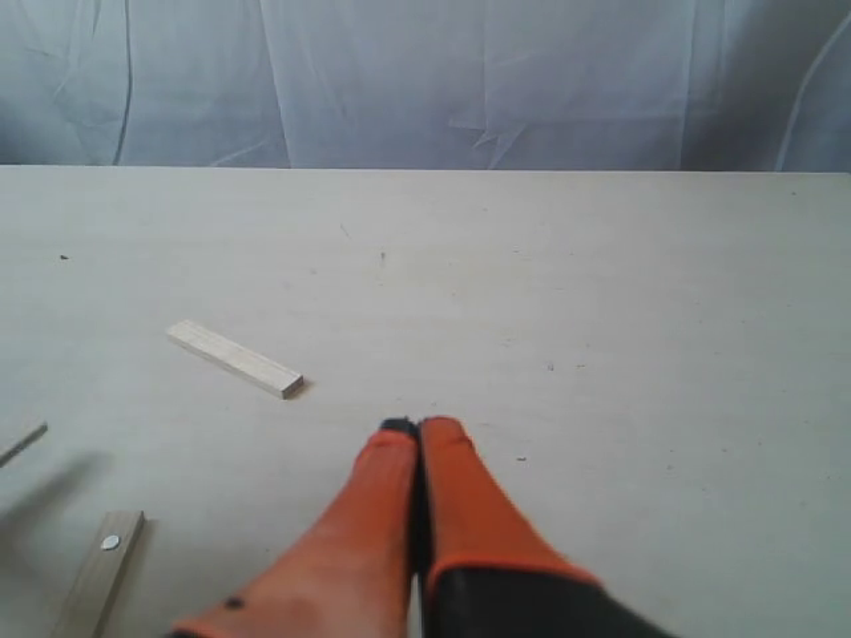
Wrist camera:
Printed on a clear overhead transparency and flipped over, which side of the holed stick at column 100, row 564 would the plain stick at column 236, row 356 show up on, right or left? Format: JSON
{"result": "left"}

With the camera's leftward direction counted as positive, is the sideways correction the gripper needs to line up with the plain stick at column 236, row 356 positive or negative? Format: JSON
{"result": "positive"}

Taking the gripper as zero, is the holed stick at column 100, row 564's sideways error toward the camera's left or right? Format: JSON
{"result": "left"}

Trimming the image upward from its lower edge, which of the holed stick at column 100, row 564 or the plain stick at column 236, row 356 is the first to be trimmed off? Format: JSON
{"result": "the holed stick"}

